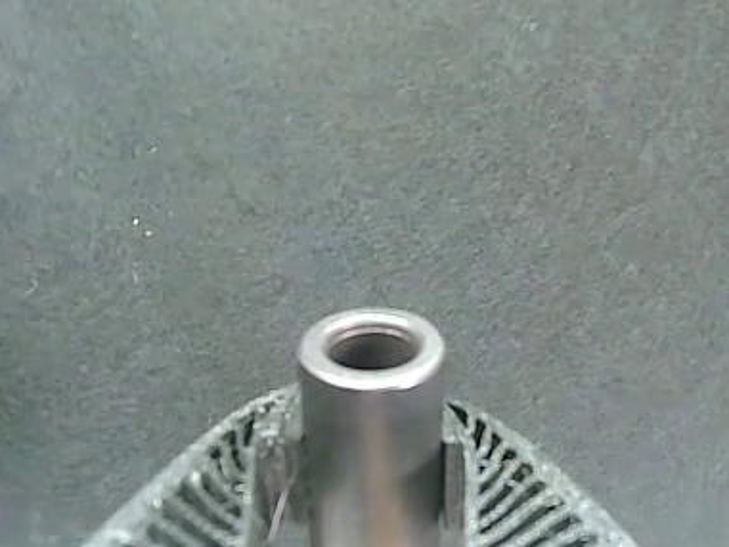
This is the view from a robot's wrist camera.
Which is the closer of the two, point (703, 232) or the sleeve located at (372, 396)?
The sleeve located at (372, 396)
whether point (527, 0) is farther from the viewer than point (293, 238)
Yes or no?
Yes
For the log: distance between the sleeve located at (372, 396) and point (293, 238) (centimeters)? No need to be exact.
Approximately 13 cm
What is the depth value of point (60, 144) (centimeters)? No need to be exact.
Approximately 22 cm
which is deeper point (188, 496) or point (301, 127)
Point (301, 127)
